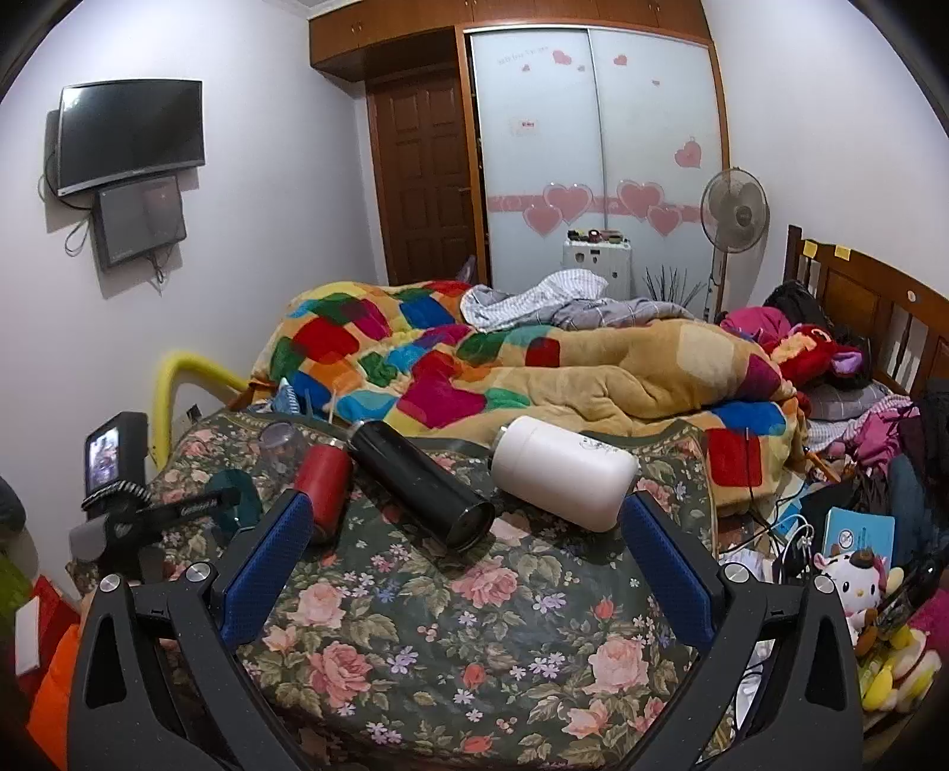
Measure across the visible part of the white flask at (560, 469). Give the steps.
Physical span: about 8.1 cm
Edges: (543, 509), (577, 433)
Apparent span = sqrt((577 - 543)^2 + (509 - 433)^2) = 83 px
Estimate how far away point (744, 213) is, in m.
1.177
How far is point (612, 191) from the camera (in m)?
1.761
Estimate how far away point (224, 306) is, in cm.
141.2
